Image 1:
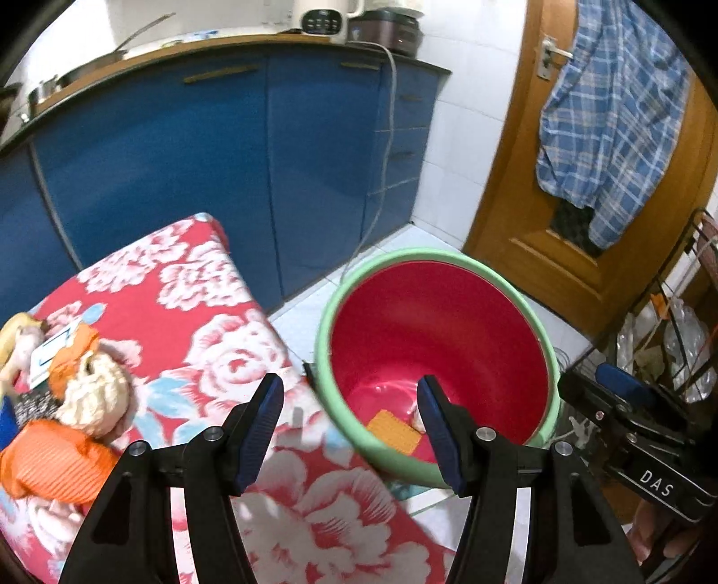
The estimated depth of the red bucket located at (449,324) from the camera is 0.367 metres.
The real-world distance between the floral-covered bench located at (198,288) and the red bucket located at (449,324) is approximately 0.313 metres.
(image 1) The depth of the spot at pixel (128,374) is 0.167 metres.
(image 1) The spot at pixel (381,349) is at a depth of 0.417 metres.
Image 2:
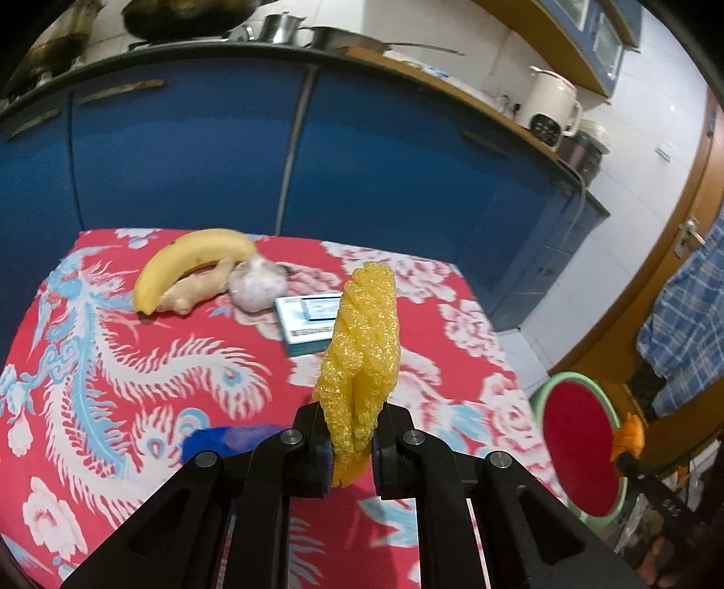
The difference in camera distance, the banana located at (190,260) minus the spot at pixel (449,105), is -0.140 metres.
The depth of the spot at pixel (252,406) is 0.183 metres.
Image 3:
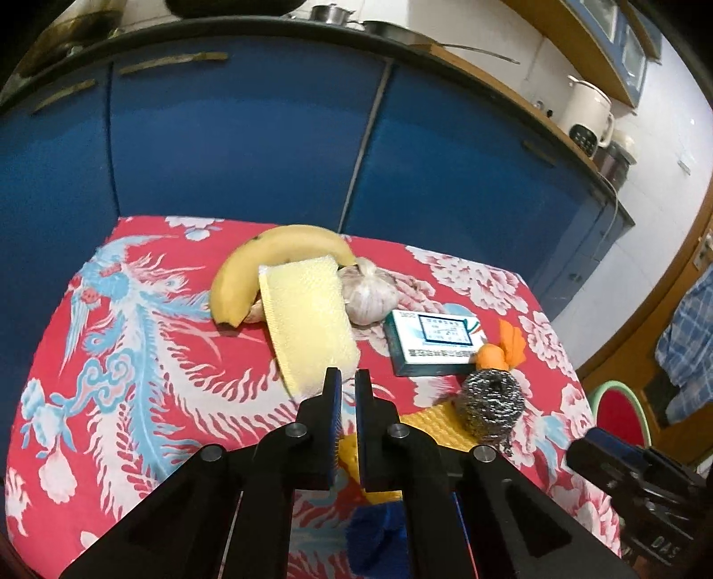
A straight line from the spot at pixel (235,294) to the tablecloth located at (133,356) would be 0.092 metres long.
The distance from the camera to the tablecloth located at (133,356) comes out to 0.148 metres.
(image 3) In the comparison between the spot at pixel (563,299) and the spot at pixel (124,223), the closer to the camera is the spot at pixel (124,223).
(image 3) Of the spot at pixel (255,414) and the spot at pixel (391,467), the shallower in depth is the spot at pixel (391,467).
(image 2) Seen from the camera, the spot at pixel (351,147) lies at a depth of 0.402 metres.
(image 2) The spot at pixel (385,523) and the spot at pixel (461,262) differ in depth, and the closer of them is the spot at pixel (385,523).
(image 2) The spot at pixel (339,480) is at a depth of 0.096 metres.
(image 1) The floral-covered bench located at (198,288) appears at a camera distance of 0.235 metres.
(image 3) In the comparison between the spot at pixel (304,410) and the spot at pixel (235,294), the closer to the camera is the spot at pixel (304,410).
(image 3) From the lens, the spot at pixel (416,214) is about 0.472 metres away.
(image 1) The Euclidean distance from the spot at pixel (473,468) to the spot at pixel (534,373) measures 0.250 metres.
